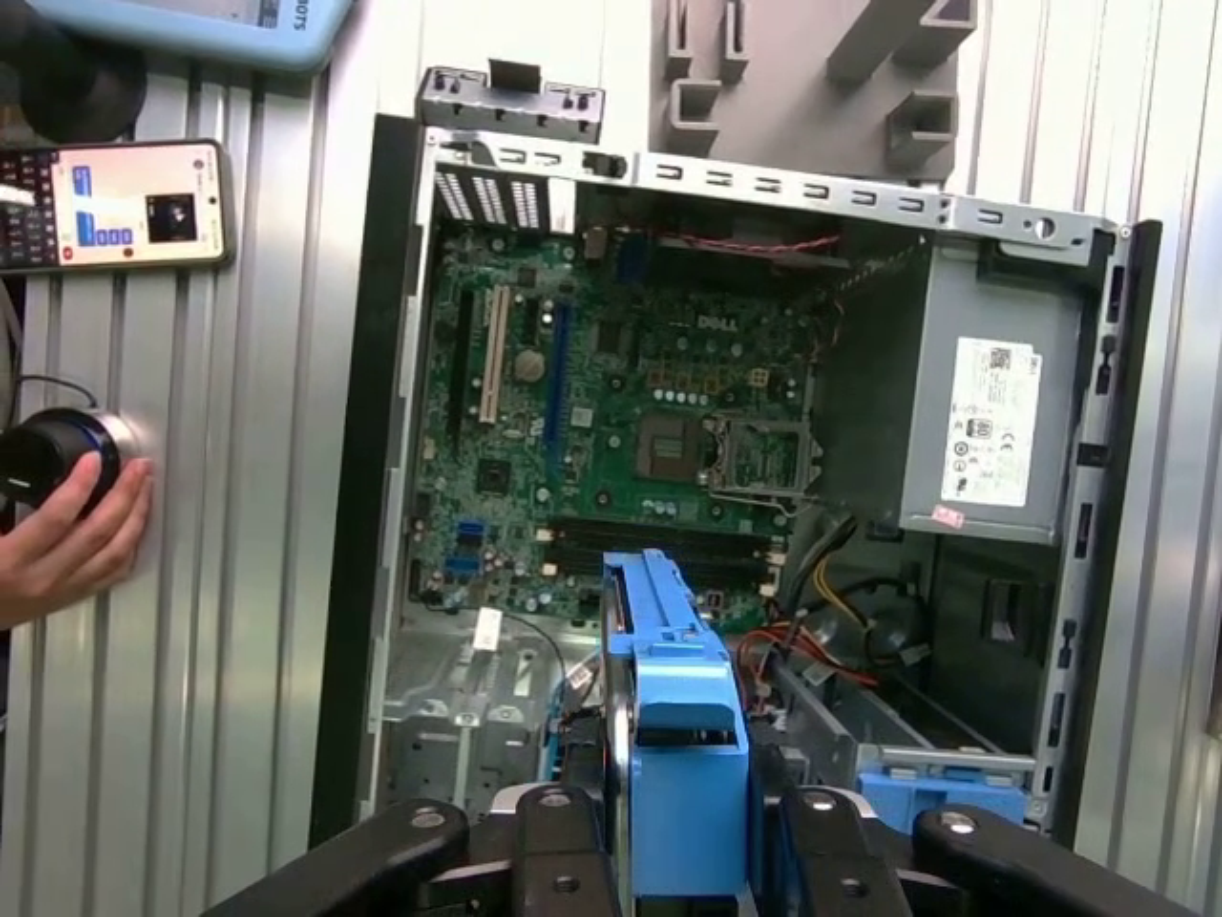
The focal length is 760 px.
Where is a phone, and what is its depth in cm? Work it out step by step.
Pixel: (115, 201)
Opposite edges: (113, 143), (118, 267)
Span in pixels = √((118 − 113)² + (267 − 143)²) = 124 px
Actual span ≈ 7.7 cm
Depth = focal length × actual span ÷ span in pixels = 760 × 7.7 ÷ 124 = 47.2 cm
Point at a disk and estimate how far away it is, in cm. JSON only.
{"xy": [678, 747], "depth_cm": 13.5}
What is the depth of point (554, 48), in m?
0.491
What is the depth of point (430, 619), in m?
0.493
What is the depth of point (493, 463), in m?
0.484
